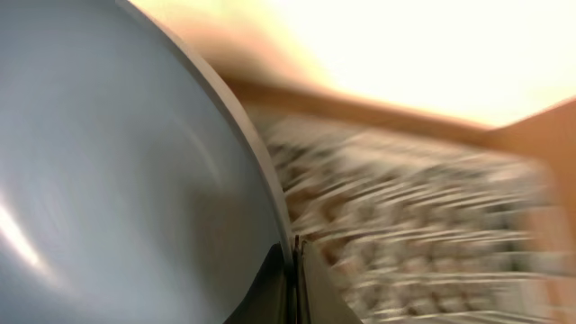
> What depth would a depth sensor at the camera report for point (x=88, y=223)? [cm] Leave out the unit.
13.5
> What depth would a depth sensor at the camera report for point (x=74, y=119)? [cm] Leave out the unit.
12.6
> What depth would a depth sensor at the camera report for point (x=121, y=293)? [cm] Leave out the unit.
14.0
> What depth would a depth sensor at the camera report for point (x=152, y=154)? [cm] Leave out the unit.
12.6
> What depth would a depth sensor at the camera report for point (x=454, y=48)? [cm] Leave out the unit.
35.8
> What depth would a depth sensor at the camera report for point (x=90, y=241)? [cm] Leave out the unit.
13.7
